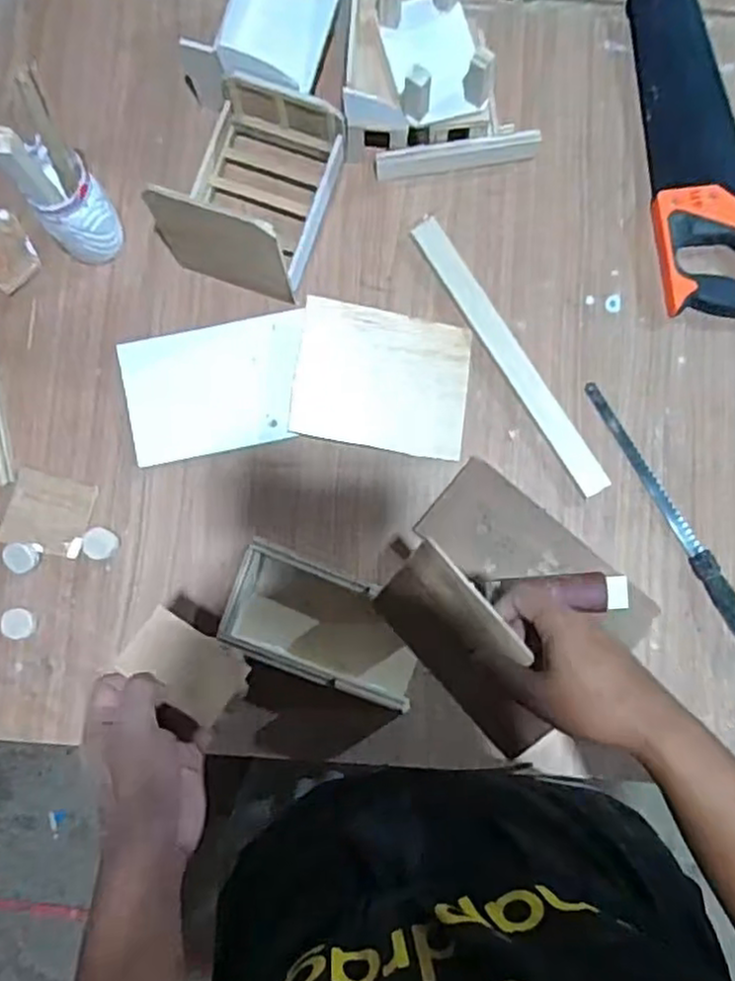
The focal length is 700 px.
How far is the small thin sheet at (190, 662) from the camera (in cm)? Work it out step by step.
Endpoints: (136, 632), (230, 704)
True span ≈ 8.1 cm
Apparent span = sqrt((230 - 136)^2 + (704 - 632)^2) = 118 px
Distance = focal length * true span / apparent span = 700 * 8.1 / 118 = 48.1 cm
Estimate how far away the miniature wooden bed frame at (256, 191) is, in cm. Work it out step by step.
Endpoints: (276, 89), (210, 277)
True span ≈ 18.5 cm
Apparent span = sqrt((276 - 210)^2 + (277 - 89)^2) = 199 px
Distance = focal length * true span / apparent span = 700 * 18.5 / 199 = 65.1 cm
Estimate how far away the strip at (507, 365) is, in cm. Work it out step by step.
Endpoints: (418, 223), (600, 494)
True span ≈ 32.2 cm
Apparent span = sqrt((600 - 418)^2 + (494 - 223)^2) = 326 px
Distance = focal length * true span / apparent span = 700 * 32.2 / 326 = 69.1 cm
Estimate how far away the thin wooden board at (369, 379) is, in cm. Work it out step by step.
Endpoints: (296, 364), (466, 397)
True span ≈ 16.9 cm
Apparent span = sqrt((466 - 296)^2 + (397 - 364)^2) = 173 px
Distance = focal length * true span / apparent span = 700 * 16.9 / 173 = 68.4 cm
